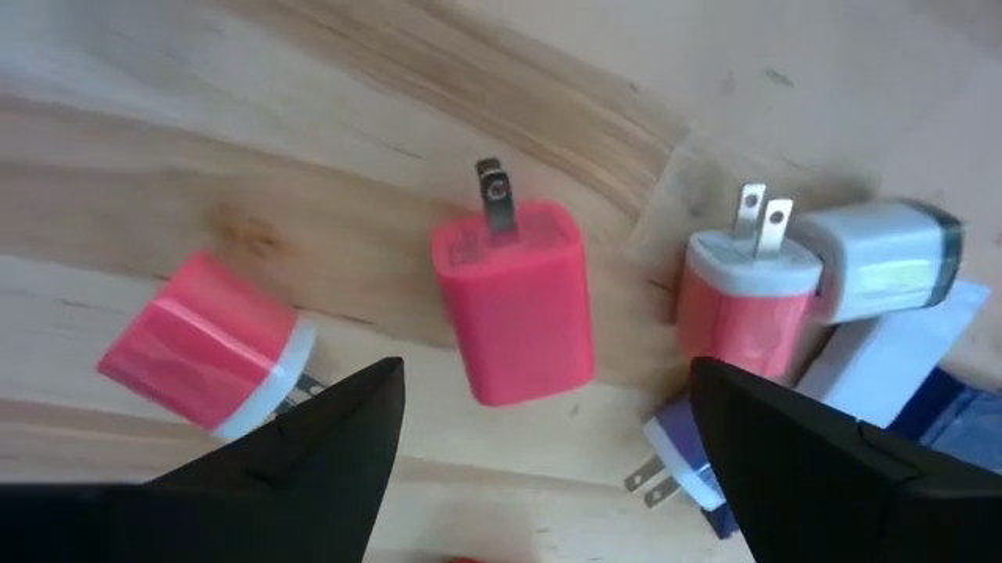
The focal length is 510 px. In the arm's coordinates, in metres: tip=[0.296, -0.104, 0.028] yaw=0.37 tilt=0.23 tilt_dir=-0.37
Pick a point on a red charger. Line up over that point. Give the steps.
Red charger: pixel (514, 307)
Spot straight below the gripper: (544, 354)
Gap right in the image ≈ -0.008 m
Gap up in the image ≈ 0.014 m
Image right, in the arm's axes = (cos(yaw), sin(yaw)) = (cos(0.37), sin(0.37)) = (0.932, 0.362)
Image up, in the arm's axes = (-sin(yaw), cos(yaw)) = (-0.362, 0.932)
Move = gap right × image right + gap up × image up = -0.008 × (0.932, 0.362) + 0.014 × (-0.362, 0.932) = (-0.013, 0.010) m
Goal = tip + move = (0.296, -0.104) + (-0.013, 0.010) = (0.283, -0.094) m
Length of the move = √((-0.013)² + 0.010²) = 0.016 m
Lined up before the move (within 0.02 m)? 0.016 < 0.02, so yes
